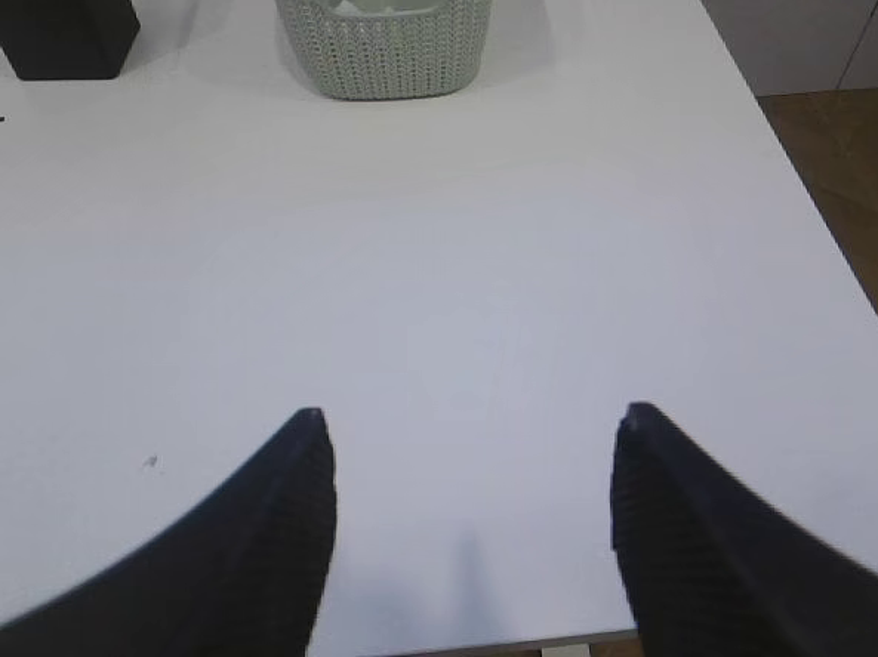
Question: After going 60 cm forward, am I still short of the basket at column 382, row 14?
Answer: No.

Question: Q: in the gripper's own frame, how should the end effector translate to align with the basket at column 382, row 14 (cm)? Roughly is fine.
Answer: left: 5, then up: 3

